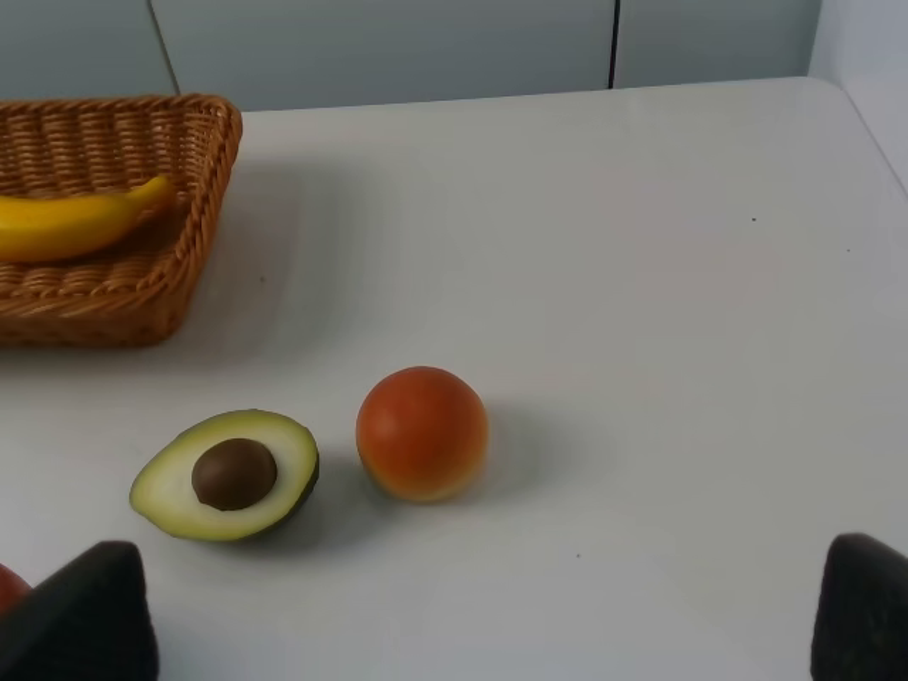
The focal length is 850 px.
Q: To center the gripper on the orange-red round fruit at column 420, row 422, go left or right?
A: Left
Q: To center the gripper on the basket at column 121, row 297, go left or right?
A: Left
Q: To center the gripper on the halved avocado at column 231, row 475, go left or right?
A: Left
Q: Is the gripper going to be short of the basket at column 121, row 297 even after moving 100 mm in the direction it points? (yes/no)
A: Yes
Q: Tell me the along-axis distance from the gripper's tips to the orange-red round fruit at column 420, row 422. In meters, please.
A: 0.256 m
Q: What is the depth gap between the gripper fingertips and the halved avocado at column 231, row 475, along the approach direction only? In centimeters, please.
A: 24.3 cm
